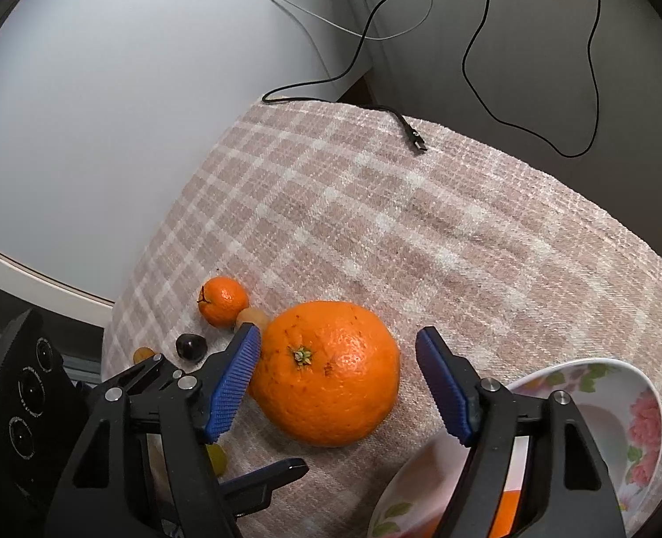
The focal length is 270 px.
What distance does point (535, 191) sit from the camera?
0.141 metres

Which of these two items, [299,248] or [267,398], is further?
[299,248]

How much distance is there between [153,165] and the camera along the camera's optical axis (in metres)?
0.265

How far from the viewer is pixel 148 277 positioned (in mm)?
258

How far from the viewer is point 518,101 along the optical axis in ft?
0.965

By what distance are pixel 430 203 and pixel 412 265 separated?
0.044 metres

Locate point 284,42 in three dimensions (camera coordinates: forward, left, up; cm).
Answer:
(29.1, 7.1, 32.9)

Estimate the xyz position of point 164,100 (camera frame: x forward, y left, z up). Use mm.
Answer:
(230, 198, 196)

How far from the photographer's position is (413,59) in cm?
35.7

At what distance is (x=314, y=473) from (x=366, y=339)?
10.6 cm

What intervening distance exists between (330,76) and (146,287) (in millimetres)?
433

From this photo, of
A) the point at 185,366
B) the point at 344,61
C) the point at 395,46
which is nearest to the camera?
the point at 185,366

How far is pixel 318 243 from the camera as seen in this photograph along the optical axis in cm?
18.8

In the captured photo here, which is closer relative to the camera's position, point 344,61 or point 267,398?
point 267,398

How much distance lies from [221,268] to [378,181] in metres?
0.144

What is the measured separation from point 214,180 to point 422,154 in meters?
0.211

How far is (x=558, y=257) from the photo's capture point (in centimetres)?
12.4

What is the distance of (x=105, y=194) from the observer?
9.17 inches

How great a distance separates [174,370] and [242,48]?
0.374 m

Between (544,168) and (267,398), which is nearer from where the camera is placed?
(267,398)

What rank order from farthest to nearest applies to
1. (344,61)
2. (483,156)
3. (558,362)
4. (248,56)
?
(344,61) → (248,56) → (483,156) → (558,362)

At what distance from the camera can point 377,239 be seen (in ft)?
0.568

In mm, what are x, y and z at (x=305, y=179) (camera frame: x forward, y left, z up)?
(213, 21, 73)
